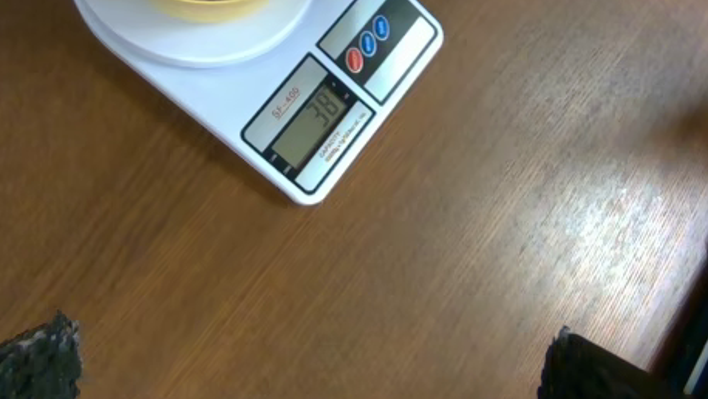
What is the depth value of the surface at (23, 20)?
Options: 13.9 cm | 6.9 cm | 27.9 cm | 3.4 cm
27.9 cm
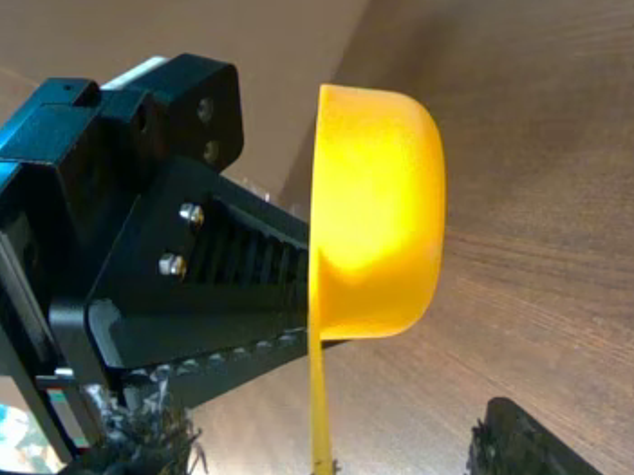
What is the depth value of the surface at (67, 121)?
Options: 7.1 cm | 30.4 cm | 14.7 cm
14.7 cm
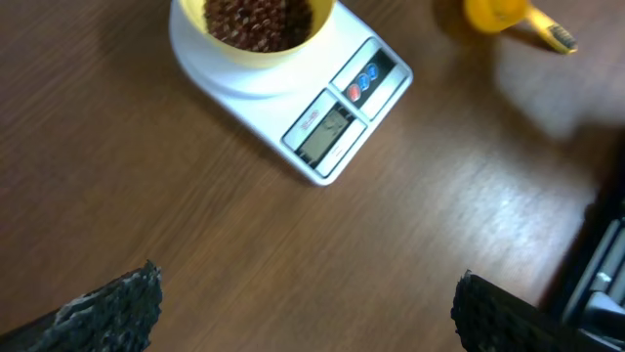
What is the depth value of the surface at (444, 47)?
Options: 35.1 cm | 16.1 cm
35.1 cm
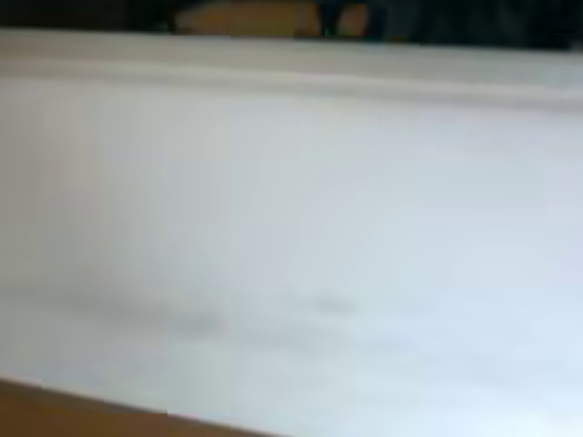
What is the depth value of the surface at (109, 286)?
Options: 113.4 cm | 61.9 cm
61.9 cm
